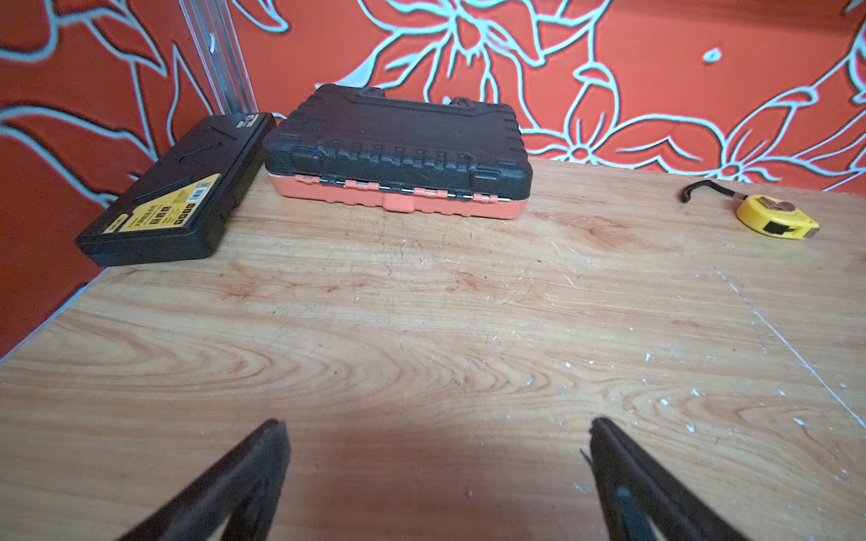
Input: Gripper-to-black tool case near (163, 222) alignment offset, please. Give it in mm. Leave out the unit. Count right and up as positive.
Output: -223, 4
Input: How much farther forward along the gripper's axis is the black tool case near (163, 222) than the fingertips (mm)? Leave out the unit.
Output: 171
